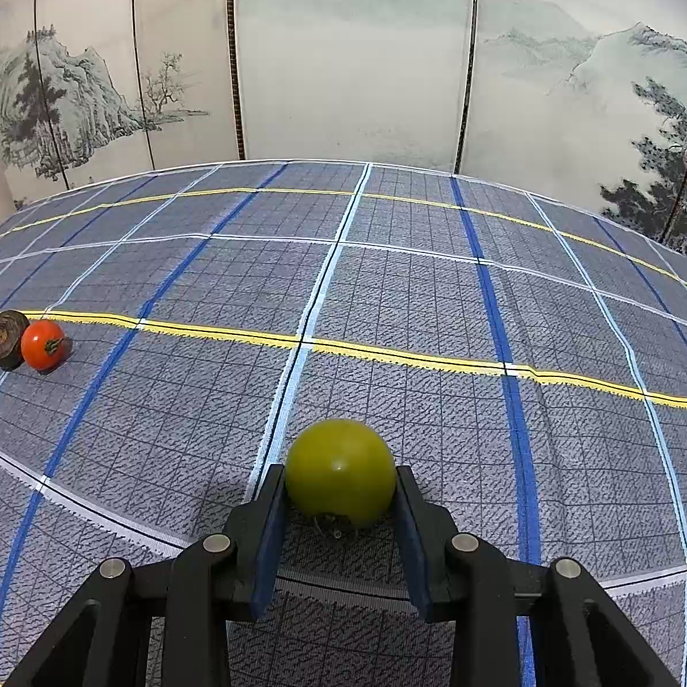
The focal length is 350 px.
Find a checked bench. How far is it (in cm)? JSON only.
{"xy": [399, 309], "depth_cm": 19.3}
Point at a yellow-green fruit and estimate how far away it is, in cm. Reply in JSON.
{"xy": [342, 472], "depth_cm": 9.8}
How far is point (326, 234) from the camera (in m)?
0.251
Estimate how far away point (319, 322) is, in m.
0.184
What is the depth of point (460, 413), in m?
0.148
